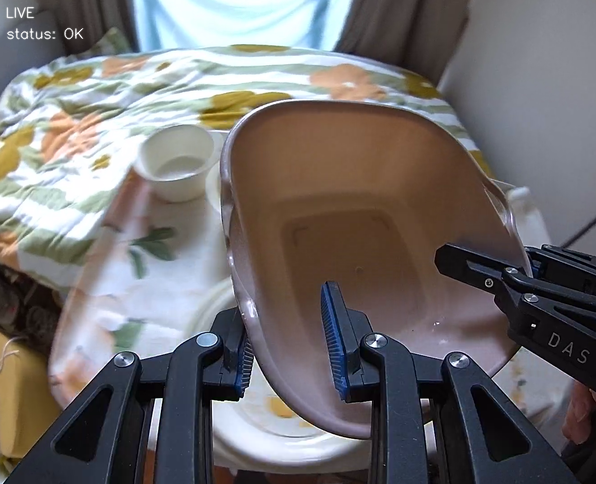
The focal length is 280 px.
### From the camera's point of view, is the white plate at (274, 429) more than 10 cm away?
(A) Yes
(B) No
(A)

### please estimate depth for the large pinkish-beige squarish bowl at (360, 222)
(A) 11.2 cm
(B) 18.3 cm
(B)

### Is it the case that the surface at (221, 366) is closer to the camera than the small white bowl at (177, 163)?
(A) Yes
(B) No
(A)

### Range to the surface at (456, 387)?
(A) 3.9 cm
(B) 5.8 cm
(B)

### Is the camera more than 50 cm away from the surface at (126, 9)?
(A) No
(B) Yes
(B)

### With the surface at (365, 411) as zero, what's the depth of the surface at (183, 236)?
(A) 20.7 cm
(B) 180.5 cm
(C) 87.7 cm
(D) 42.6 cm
(A)

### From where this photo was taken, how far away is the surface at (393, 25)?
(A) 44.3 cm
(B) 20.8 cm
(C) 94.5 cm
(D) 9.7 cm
(C)

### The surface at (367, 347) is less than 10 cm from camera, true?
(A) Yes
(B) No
(A)

